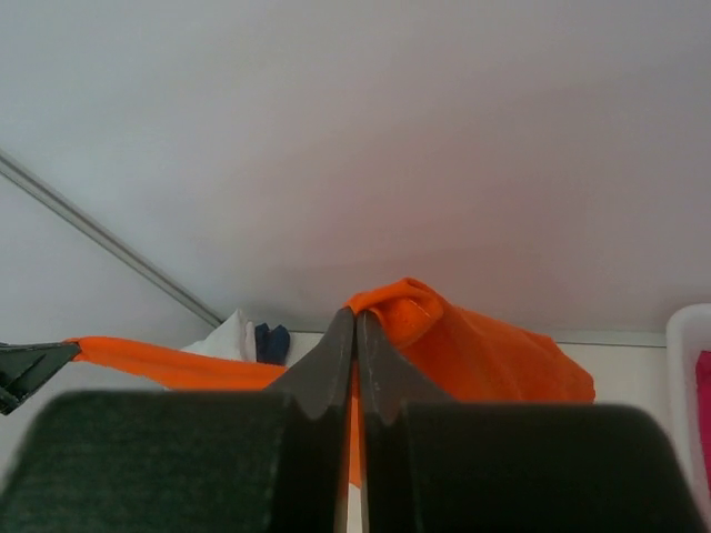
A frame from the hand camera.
**Question:** Estimate how far from the lens the point at [1, 245] is. [cm] Reply in plain English.
**Answer:** Roughly 76.5 cm.

**Question:** Say the depth of the point at [246, 91]. [cm] Reply in plain English.
**Answer:** Around 48.3 cm.

**Question:** Tell me the distance between the camera and the point at [194, 193]. [cm] Reply in plain English.
**Answer:** About 67.4 cm from the camera.

**Question:** Judging from the image, how far is the point at [462, 290] from the point at [434, 217] (cm)? Reply in plain English.
**Answer:** They're about 16.3 cm apart.

**Question:** what is distance of the point at [434, 217] to the camera
[cm] Reply in plain English.
**Answer:** 55.7 cm or so.

**Question:** What's the 3D distance the point at [246, 91] to the point at [517, 131] (cm)? Reply in plain English.
**Answer:** The distance is about 29.5 cm.

